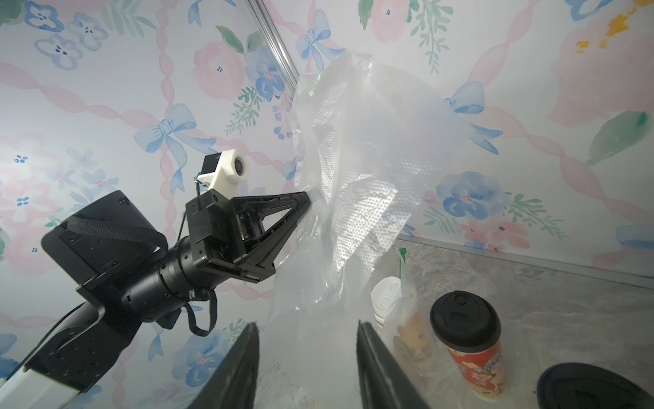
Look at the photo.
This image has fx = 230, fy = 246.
If the hand keeps moving straight where it points, how far until the fingertips are level with the black lid at x=464, y=318, in cm? Reply in plain English.
Approximately 17.0cm.
Is the black lid at x=464, y=318 left or right of the gripper, and by how much, in cm? Reply in plain English.
For the black lid at x=464, y=318: 22.1cm to the right.
